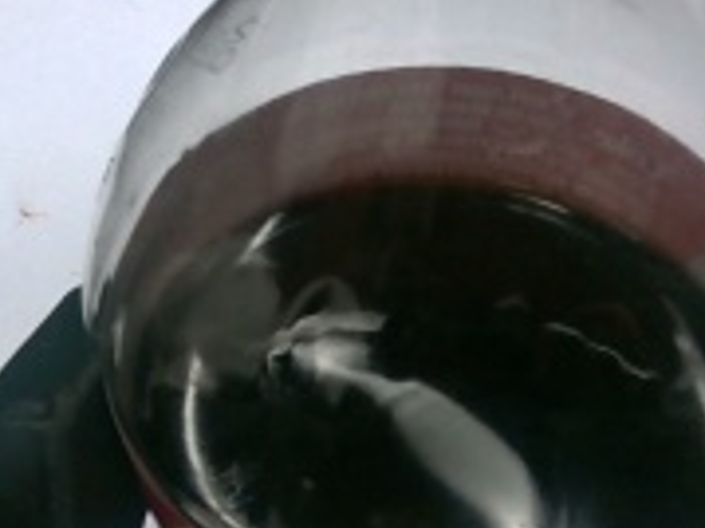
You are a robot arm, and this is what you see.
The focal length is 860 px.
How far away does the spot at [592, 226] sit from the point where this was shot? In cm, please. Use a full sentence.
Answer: The distance between the lens and the spot at [592, 226] is 6.6 centimetres.
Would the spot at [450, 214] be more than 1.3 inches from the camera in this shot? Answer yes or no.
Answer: Yes.
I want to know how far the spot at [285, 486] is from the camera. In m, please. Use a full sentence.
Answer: Measured from the camera, the spot at [285, 486] is 0.065 metres away.
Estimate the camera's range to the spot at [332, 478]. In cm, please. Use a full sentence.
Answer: Looking through the camera, the spot at [332, 478] is about 6.4 centimetres away.
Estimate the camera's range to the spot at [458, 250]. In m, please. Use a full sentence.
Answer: Measured from the camera, the spot at [458, 250] is 0.066 metres away.
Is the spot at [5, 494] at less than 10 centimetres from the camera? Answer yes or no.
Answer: Yes.
